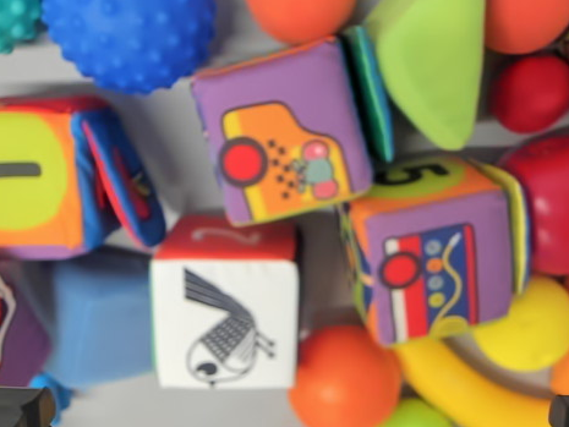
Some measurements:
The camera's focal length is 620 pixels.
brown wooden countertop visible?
No
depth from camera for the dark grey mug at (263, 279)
I don't see the dark grey mug anywhere in the frame.
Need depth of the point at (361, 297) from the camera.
Approximately 33.6 centimetres
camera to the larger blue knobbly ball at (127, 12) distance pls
Approximately 29.5 centimetres
